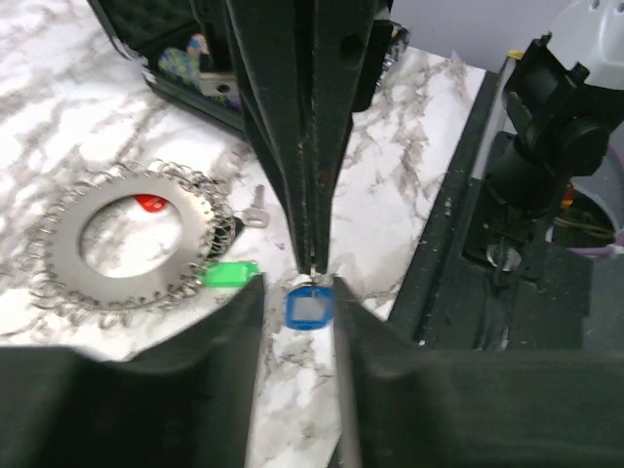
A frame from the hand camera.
- Consider two statements: the red key @ (152, 204) is to the right of the blue key @ (308, 302), and the red key @ (152, 204) is to the left of the blue key @ (308, 302). Which statement holds, the first claim or the second claim?
(A) the second claim
(B) the first claim
- A
- After a pan to centre the red key @ (152, 204) that goes twice as far as needed, on which side of centre does the red key @ (152, 204) end up, right or left?
(A) right
(B) left
- A
- If the silver key @ (254, 216) and the blue key @ (308, 302) swapped places, would the silver key @ (254, 216) look bigger to the camera afterward?
(A) yes
(B) no
- A
- A caption banner slides in from one edge of the photo. From which edge, bottom or top, must it come to cover the red key @ (152, 204) before the blue key @ (308, 302)?
(A) top
(B) bottom
- A
